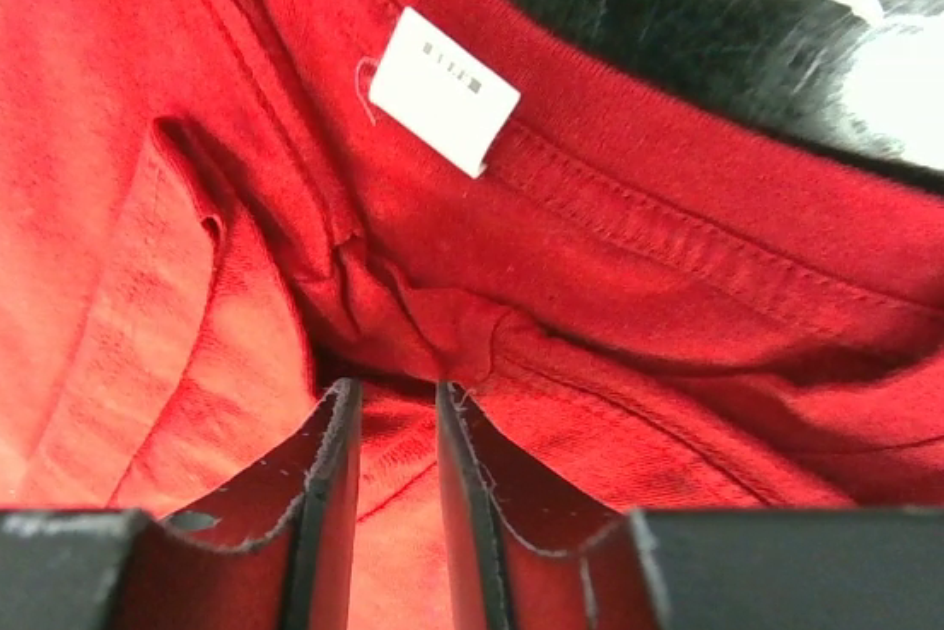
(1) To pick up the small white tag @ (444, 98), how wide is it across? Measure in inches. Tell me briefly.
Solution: The small white tag @ (444, 98) is approximately 1.0 inches in width.
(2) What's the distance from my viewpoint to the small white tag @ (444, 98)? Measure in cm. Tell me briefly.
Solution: In camera coordinates, the small white tag @ (444, 98) has a depth of 11.8 centimeters.
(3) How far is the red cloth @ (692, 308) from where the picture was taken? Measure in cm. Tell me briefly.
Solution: Along the camera's viewing axis, the red cloth @ (692, 308) is 12.1 centimeters out.
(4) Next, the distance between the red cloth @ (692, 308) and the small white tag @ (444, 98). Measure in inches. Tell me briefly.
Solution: From the red cloth @ (692, 308) to the small white tag @ (444, 98) it is 2.3 inches.
